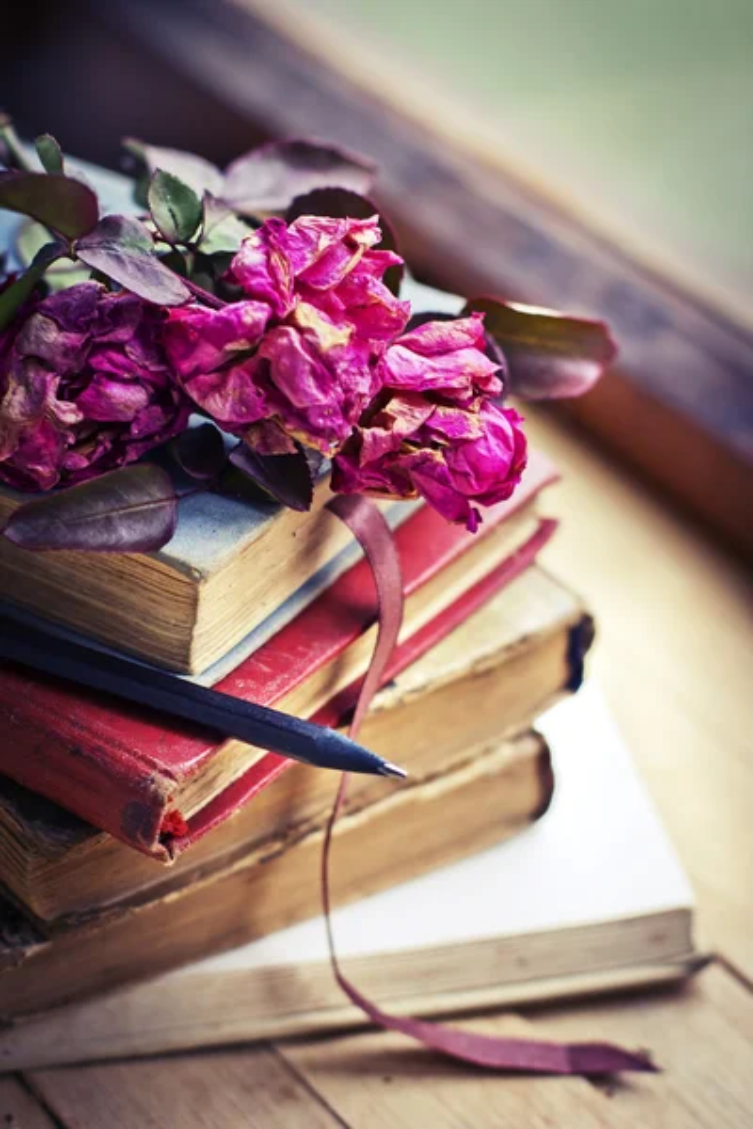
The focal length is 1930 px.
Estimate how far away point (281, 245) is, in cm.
40.3
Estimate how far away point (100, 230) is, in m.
0.418
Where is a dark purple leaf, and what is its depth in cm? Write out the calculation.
Position in the image: (546, 349)
Edges: (464, 313), (603, 371)
Size in pixels = √((603 - 464)² + (371 - 313)²) = 151 px
Actual size ≈ 3.9 cm
Depth = focal length · actual size / size in pixels = 1930 · 3.9 / 151 = 49.8 cm
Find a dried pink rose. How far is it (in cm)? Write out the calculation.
Position in the image: (292, 333)
Edges: (224, 428), (375, 217)
Size in pixels = √((375 - 224)² + (428 - 217)²) = 259 px
Actual size ≈ 5.4 cm
Depth = focal length · actual size / size in pixels = 1930 · 5.4 / 259 = 40.2 cm
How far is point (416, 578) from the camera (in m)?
0.485
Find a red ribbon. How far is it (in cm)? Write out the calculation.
Position in the image: (413, 1026)
Edges: (334, 501), (503, 1065)
Size in pixels = √((503 - 334)² + (1065 - 501)²) = 589 px
Actual size ≈ 14.6 cm
Depth = focal length · actual size / size in pixels = 1930 · 14.6 / 589 = 47.8 cm
